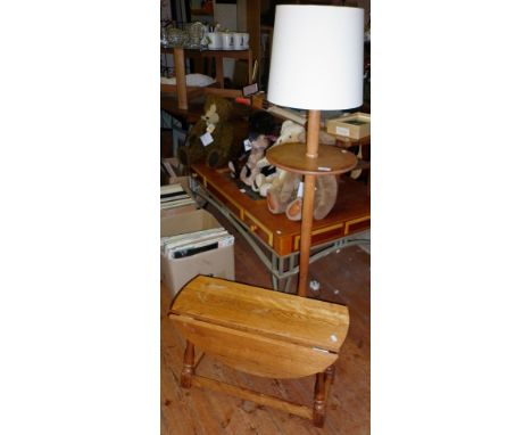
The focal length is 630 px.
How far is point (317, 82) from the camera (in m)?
2.793
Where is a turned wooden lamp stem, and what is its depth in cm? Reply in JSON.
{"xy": [309, 199], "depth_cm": 320.1}
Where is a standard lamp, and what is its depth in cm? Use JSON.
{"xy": [315, 89], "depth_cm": 280.3}
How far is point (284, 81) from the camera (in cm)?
286.2
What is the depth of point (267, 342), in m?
2.982
